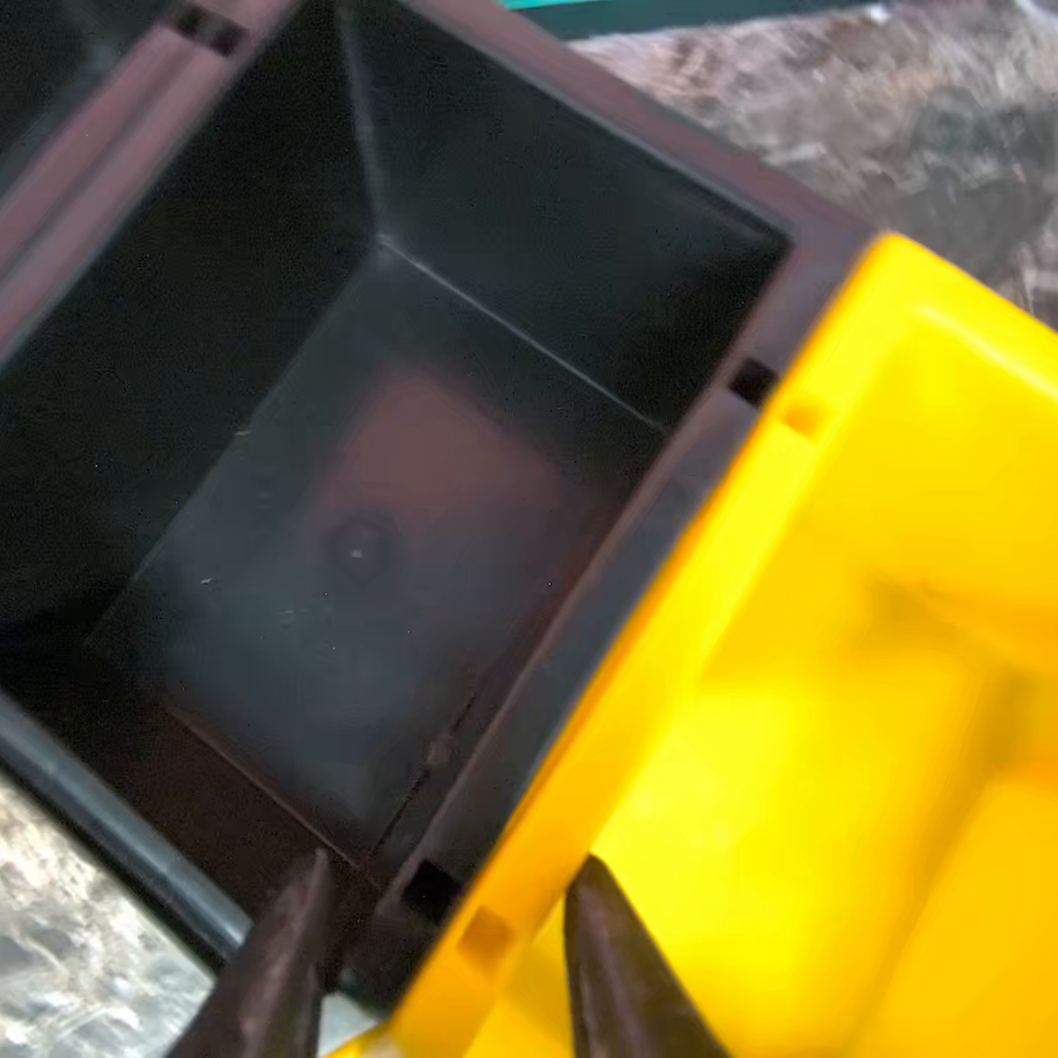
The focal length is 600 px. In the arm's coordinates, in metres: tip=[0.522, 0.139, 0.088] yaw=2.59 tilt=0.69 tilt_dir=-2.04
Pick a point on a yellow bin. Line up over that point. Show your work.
Yellow bin: pixel (920, 765)
Spot straight below the gripper: (435, 885)
Gap right in the picture ≈ 0.124 m
Gap up in the picture ≈ 0.010 m
Picture right, in the arm's axes = (cos(yaw), sin(yaw)) = (cos(2.59), sin(2.59)) = (-0.852, 0.524)
Picture up, in the arm's axes = (-sin(yaw), cos(yaw)) = (-0.524, -0.852)
Move = gap right * picture right + gap up * picture up = 0.124 * (-0.852, 0.524) + 0.010 * (-0.524, -0.852) = (-0.111, 0.056) m
Target = tip + move = (0.522, 0.139) + (-0.111, 0.056) = (0.411, 0.195) m
Length of the move = sqrt((-0.111)^2 + 0.056^2) = 0.124 m
Already lined up (within 0.02 m)? 0.124 >= 0.02, so no
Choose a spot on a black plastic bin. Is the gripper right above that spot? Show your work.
Black plastic bin: pixel (257, 475)
Spot straight below the gripper: (435, 885)
Gap right in the picture ≈ -0.057 m
Gap up in the picture ≈ 0.086 m
Picture right, in the arm's axes = (cos(yaw), sin(yaw)) = (cos(2.59), sin(2.59)) = (-0.852, 0.524)
Picture up, in the arm's axes = (-sin(yaw), cos(yaw)) = (-0.524, -0.852)
Move = gap right * picture right + gap up * picture up = -0.057 * (-0.852, 0.524) + 0.086 * (-0.524, -0.852) = (0.004, -0.103) m
Target = tip + move = (0.522, 0.139) + (0.004, -0.103) = (0.526, 0.036) m
Length of the move = sqrt(0.004^2 + (-0.103)^2) = 0.103 m
Lined up (within 0.02 m)? 0.103 >= 0.02, so no
